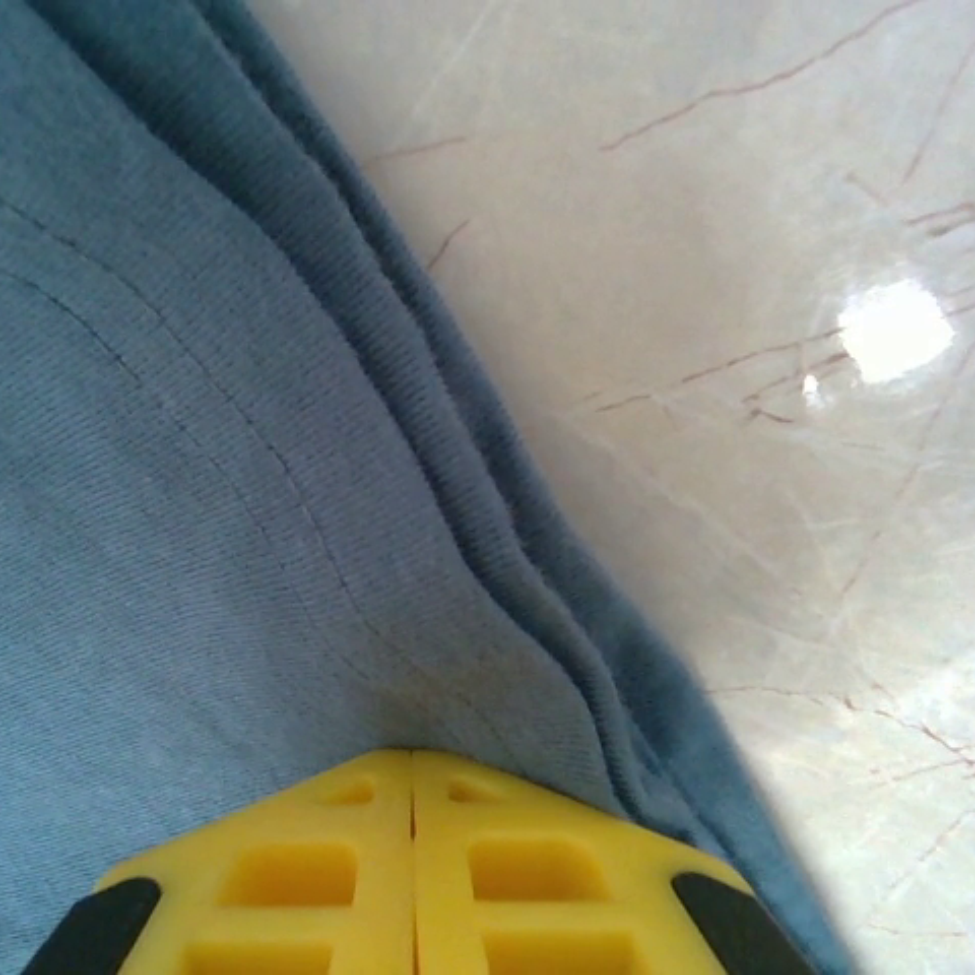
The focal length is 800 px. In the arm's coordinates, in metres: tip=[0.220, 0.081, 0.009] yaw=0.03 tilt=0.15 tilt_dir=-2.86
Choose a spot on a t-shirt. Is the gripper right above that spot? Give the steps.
T-shirt: at (61, 506)
Where the gripper would land: (413, 780)
Gap right in the image ≈ -0.032 m
Gap up in the image ≈ 0.039 m
Image right, in the arm's axes = (cos(yaw), sin(yaw)) = (cos(0.03), sin(0.03)) = (1.000, 0.030)
Image up, in the arm's axes = (-sin(yaw), cos(yaw)) = (-0.030, 1.000)
Move = gap right · image right + gap up · image up = -0.032 · (1.000, 0.030) + 0.039 · (-0.030, 1.000) = (-0.033, 0.038) m
Goal = tip + move = (0.220, 0.081) + (-0.033, 0.038) = (0.187, 0.119) m
Distance to move = √((-0.033)² + 0.038²) = 0.050 m
Lined up (within 0.02 m)? 0.050 ≥ 0.02, so no
